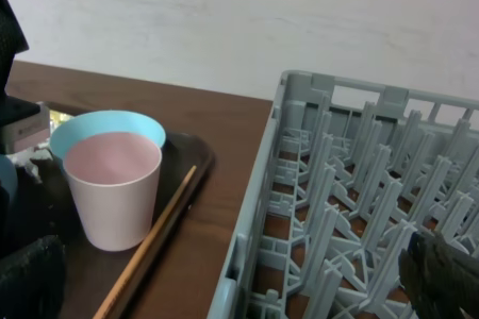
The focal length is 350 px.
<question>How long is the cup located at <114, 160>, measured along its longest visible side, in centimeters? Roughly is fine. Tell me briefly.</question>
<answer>Roughly 10 cm.</answer>
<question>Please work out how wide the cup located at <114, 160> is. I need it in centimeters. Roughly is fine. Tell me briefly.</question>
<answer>The cup located at <114, 160>: about 6 cm.</answer>
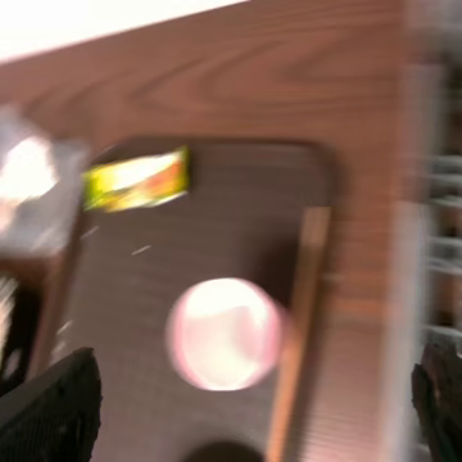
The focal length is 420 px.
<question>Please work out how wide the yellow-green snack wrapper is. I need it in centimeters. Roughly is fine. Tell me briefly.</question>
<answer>The yellow-green snack wrapper: about 5 cm.</answer>
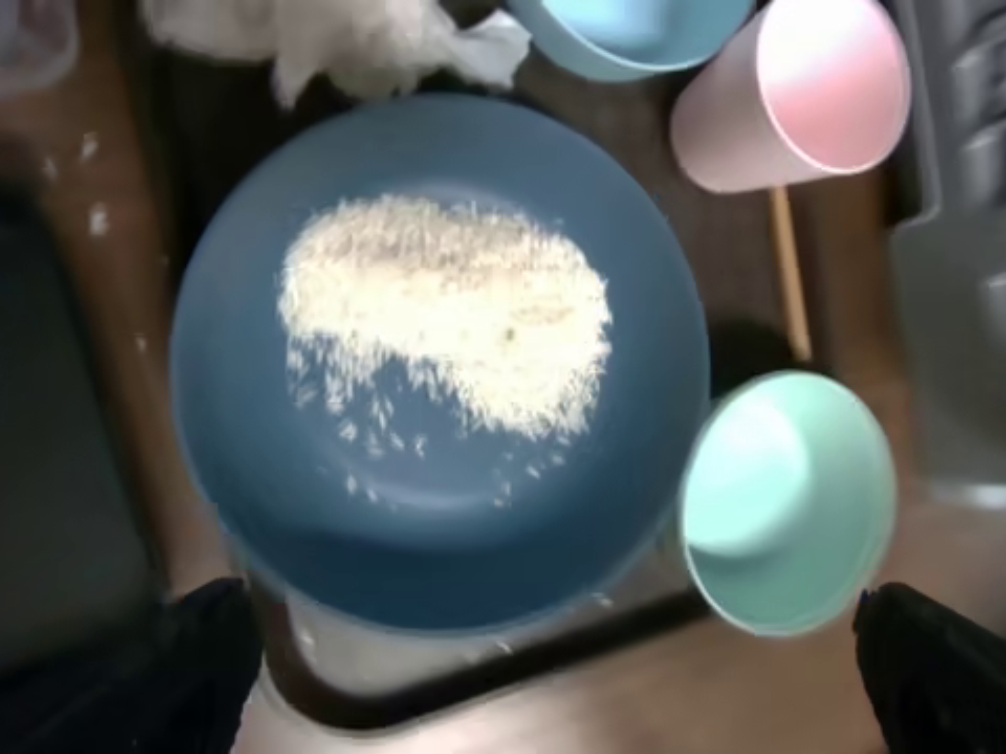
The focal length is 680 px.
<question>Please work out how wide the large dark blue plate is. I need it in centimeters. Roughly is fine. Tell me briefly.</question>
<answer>The large dark blue plate: about 20 cm.</answer>
